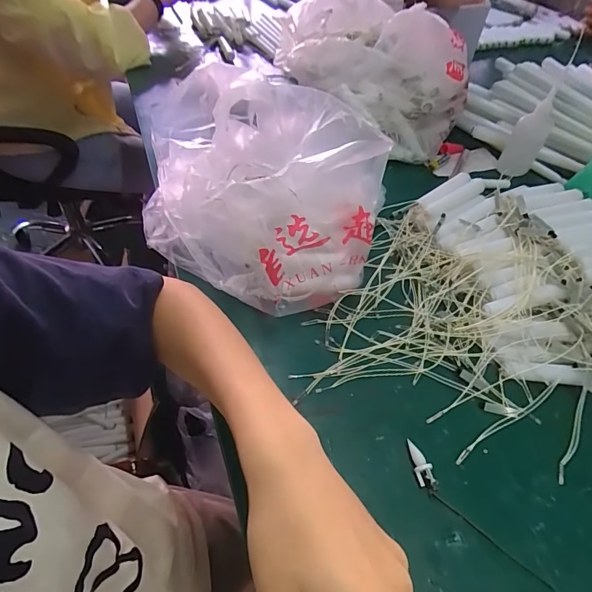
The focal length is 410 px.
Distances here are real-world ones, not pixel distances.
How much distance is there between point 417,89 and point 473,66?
20.02 inches

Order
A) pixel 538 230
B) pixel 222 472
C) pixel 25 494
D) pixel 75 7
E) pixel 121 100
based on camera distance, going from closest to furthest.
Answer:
pixel 25 494
pixel 538 230
pixel 75 7
pixel 222 472
pixel 121 100

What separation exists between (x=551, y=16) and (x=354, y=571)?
148.5cm

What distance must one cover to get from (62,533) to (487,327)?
0.403 meters

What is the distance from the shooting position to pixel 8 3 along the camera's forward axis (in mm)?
788

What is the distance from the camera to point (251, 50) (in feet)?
3.088

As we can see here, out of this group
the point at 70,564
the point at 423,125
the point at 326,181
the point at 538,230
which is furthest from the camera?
the point at 423,125

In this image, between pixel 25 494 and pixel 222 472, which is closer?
pixel 25 494

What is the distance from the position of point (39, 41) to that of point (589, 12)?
129.9 cm

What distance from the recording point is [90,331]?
0.890 ft

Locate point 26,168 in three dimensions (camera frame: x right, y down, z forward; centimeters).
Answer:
(-68.4, -32.4, 104.8)

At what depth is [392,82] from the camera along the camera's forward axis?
0.638 meters

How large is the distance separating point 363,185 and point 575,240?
254 millimetres

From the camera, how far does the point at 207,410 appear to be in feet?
3.489

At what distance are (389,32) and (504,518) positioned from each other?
0.631 m

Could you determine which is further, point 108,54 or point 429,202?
point 108,54

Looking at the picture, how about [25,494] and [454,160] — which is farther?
[454,160]

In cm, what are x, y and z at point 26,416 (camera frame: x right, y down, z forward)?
(-18.4, 8.2, 28.3)

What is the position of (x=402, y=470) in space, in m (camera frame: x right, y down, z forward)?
(0.091, 0.150, 0.355)

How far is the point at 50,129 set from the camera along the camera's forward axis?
3.304 feet

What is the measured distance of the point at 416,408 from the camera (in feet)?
1.290

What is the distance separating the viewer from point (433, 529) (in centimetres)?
32.7

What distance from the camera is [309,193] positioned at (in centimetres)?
38.9
